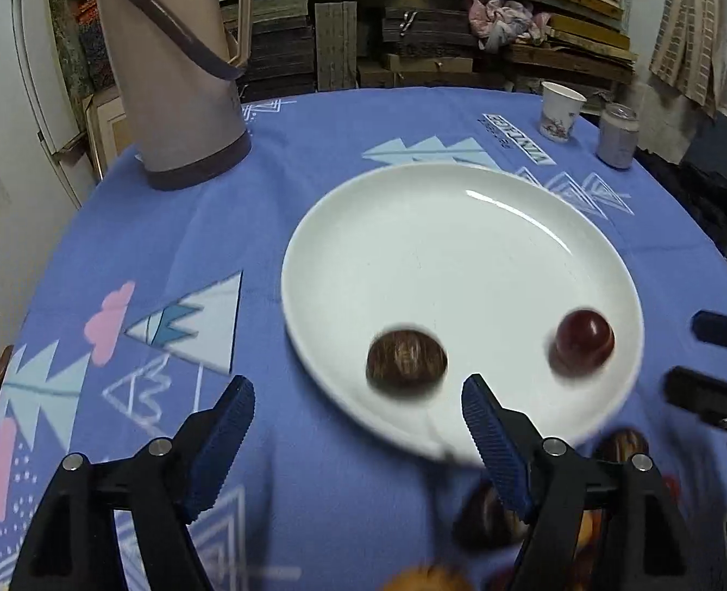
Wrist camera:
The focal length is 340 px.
Distance (point (x=245, y=565), the dark brown fruit at (x=407, y=361)) (inches):
5.7
depth order the red plum at (x=582, y=341) vs the white plate at (x=467, y=226) - farther:
white plate
camera range to the paper cup at (x=560, y=112) (inches):
14.9
the small jar at (x=617, y=135) z distance from camera (inches):
13.2
depth reading for point (x=93, y=273) (inches):
10.6
